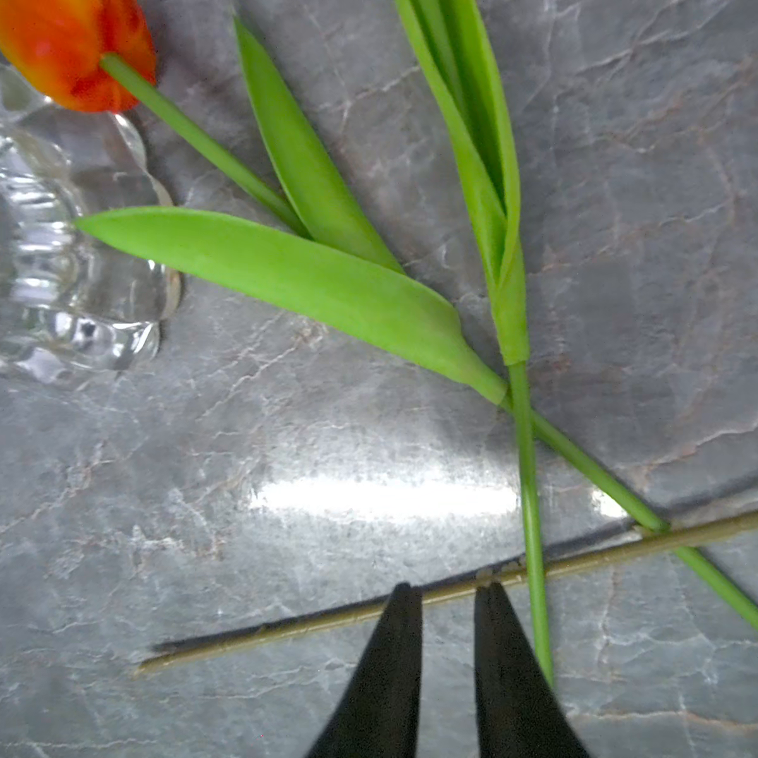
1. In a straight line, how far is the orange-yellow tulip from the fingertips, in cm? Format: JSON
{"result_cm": 15.1}
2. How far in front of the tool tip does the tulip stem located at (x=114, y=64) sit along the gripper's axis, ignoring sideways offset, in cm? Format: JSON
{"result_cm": 5.9}
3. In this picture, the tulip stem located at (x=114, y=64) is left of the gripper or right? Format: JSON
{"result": "left"}
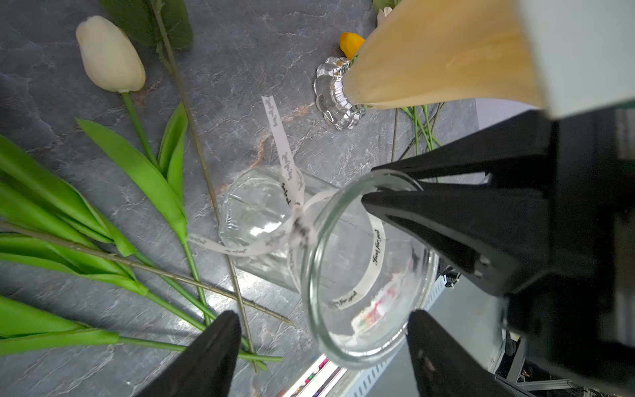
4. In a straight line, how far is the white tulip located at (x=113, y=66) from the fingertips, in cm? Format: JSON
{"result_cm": 21.3}
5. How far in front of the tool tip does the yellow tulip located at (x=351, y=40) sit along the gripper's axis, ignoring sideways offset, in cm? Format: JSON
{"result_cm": 29.2}
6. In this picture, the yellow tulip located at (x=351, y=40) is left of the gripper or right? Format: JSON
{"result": "right"}
